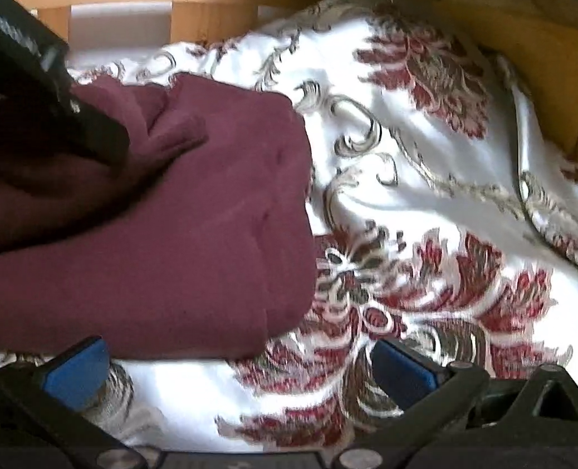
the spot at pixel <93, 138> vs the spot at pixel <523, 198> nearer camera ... the spot at pixel <93, 138>
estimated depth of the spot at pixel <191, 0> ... 18.7 in
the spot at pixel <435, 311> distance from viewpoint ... 7.7 in
